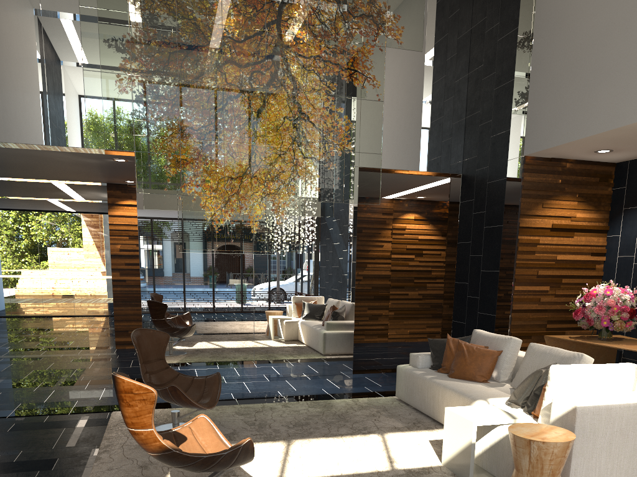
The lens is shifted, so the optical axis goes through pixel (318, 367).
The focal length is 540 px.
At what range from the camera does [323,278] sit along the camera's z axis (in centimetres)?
723

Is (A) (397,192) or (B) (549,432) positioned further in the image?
(A) (397,192)

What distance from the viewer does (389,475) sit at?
3938 millimetres

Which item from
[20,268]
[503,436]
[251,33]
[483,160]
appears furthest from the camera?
[20,268]

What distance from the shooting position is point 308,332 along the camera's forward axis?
24.0ft

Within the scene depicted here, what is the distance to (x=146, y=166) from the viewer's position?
555 cm

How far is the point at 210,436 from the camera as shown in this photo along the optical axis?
11.5ft

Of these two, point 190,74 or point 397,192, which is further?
point 397,192

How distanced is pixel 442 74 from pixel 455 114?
1.74 ft

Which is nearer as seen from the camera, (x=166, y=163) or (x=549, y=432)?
(x=549, y=432)

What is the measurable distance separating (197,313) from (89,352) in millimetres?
3217

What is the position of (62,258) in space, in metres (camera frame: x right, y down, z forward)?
(-6.94, -2.96, 14.53)

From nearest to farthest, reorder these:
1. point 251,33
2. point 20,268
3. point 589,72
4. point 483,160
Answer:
1. point 589,72
2. point 251,33
3. point 483,160
4. point 20,268

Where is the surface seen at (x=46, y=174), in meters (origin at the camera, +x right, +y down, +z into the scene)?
(-4.14, -2.93, 8.17)

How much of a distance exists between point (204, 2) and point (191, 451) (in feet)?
15.4

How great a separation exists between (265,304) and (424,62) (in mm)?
3812

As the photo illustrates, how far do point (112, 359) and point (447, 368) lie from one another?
17.7 ft

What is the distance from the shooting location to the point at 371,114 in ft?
20.0

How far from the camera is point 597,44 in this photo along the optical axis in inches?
201

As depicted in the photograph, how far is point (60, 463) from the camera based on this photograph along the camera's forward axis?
4083mm

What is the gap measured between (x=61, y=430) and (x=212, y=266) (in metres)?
2.85

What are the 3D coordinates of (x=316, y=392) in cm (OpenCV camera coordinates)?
(-2, 31, 648)

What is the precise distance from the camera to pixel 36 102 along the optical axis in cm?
597
